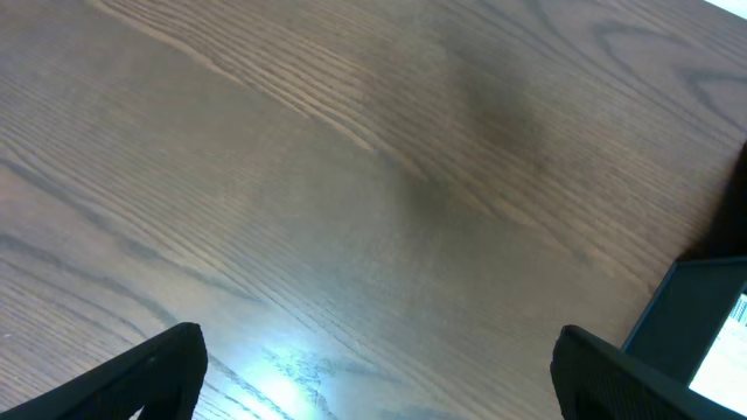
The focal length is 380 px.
Distance of the box at (x=700, y=315) from the gripper fingertips? I need it in inches. Roughly is fine. Number only.
Answer: 14
